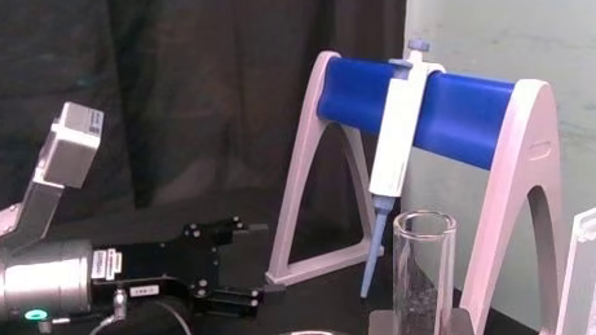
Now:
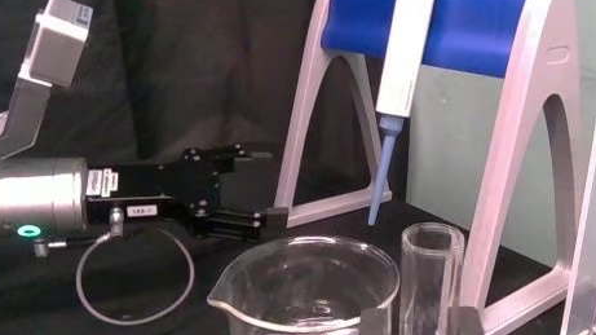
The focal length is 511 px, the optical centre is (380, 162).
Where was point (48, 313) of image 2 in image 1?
out of view
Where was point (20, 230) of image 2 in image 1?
[27, 315]
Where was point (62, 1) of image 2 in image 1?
[76, 109]
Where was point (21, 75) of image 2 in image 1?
[35, 179]
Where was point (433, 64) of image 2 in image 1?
[424, 147]
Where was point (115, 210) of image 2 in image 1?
[119, 292]
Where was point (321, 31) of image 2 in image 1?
[317, 101]
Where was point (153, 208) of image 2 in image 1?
[154, 288]
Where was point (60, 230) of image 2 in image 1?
[64, 312]
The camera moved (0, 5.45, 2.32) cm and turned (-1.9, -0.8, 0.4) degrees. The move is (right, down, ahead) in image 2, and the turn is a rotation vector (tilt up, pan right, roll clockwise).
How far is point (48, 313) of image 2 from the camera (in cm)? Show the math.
In image 1: out of view, so can't triangulate
Depth ≈ 43.1 cm
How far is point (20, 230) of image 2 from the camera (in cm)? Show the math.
In image 1: (27, 315)
Lens distortion: small
Without the rotation = (27, 315) rotated by (1.9, 0.8, -0.4) degrees = (42, 298)
Parallax in y = 298 − 230 = 68 px
Pixels from centre = 298 − 162 = 136 px
Depth = (focal length × move down − pixels from centre × move ahead) ÷ parallax = (511 × 5.45 − 136 × 2.32) ÷ 68 = (2784.95 − 315.52) ÷ 68 = 2469.43 ÷ 68 = 36.3 cm
